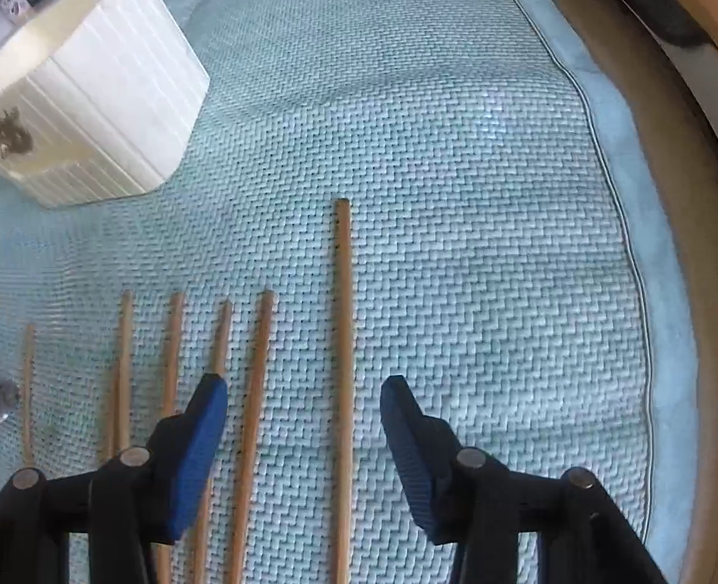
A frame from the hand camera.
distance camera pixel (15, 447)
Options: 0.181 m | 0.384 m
0.181 m

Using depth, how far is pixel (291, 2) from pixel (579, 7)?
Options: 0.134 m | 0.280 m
0.280 m

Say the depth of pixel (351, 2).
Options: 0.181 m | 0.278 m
0.278 m

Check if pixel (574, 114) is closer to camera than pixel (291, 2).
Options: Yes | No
Yes

